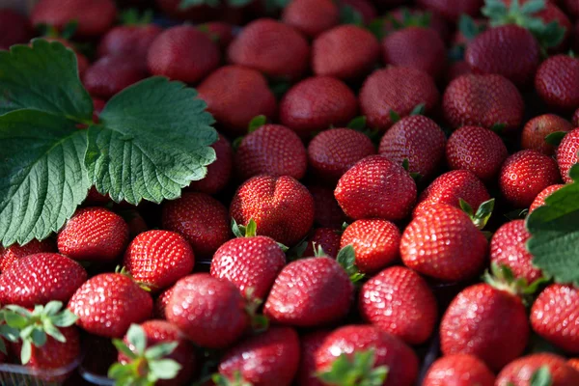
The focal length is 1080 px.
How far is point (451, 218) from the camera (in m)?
0.445
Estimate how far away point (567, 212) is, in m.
0.447
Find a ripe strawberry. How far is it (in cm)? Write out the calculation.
Pixel: (310, 293)
Opposite edges: (263, 308), (350, 282)
Apparent size = sqrt((350 - 263)**2 + (308 - 282)**2) = 91 px
Real size ~ 3.6 cm
Depth = focal length * real size / apparent size = 1080 * 3.6 / 91 = 42.7 cm
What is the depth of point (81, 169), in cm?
52.1
